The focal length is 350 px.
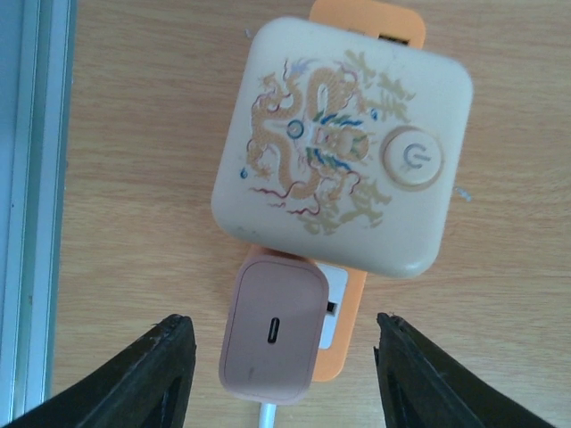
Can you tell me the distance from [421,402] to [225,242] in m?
0.12

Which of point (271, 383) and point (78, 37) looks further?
point (78, 37)

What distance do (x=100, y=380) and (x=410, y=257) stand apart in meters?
0.07

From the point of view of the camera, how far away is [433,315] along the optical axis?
0.17 m

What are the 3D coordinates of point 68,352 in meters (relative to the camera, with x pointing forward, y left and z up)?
(0.176, 0.109, -0.072)

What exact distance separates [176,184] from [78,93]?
0.228ft

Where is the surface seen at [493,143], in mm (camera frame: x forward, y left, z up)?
(175, -107, 35)

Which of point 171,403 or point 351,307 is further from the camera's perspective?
point 351,307

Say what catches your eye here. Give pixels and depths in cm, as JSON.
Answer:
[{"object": "cream block", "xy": [341, 147], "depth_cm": 8.2}]

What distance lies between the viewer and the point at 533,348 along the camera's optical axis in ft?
0.57

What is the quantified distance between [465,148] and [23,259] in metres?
0.24

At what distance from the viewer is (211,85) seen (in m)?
0.18

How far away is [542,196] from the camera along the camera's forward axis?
0.17 m

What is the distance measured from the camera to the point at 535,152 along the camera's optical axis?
0.574ft

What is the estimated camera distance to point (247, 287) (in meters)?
0.10

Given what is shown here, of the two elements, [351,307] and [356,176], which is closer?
[356,176]

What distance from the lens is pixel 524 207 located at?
17.5cm

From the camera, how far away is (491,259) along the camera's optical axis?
0.572 ft
